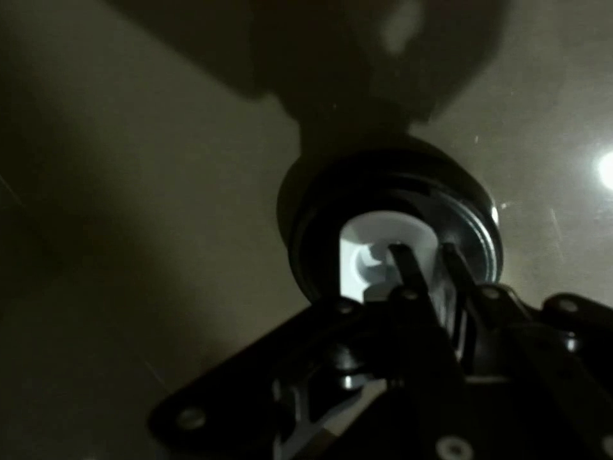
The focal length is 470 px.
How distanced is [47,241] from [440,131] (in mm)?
223

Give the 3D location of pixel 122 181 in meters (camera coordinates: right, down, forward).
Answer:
(-0.091, -0.024, 0.242)

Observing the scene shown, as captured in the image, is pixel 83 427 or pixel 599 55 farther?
pixel 83 427

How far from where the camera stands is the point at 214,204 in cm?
23.7

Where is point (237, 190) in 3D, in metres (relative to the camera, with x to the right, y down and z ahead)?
(-0.033, -0.019, 0.229)

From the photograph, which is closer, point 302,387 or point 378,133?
point 302,387

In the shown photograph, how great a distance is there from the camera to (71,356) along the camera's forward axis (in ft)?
0.89

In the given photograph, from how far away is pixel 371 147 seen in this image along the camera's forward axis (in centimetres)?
20.0

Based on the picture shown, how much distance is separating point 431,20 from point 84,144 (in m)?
0.17

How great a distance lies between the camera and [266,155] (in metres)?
0.21

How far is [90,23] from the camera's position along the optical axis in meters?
0.20

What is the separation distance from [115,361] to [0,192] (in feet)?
0.38

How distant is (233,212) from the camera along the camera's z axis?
0.778 ft

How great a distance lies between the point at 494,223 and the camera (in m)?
0.19

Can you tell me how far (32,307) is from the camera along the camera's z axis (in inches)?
10.20

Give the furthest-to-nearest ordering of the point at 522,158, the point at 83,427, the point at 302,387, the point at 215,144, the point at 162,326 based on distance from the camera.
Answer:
the point at 162,326 → the point at 83,427 → the point at 215,144 → the point at 522,158 → the point at 302,387

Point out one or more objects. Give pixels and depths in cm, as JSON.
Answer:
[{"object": "round black lid", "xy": [318, 236], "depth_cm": 20.8}, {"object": "dark counter", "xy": [197, 179], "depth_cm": 23.1}]

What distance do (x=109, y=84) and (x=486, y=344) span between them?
18.8 cm
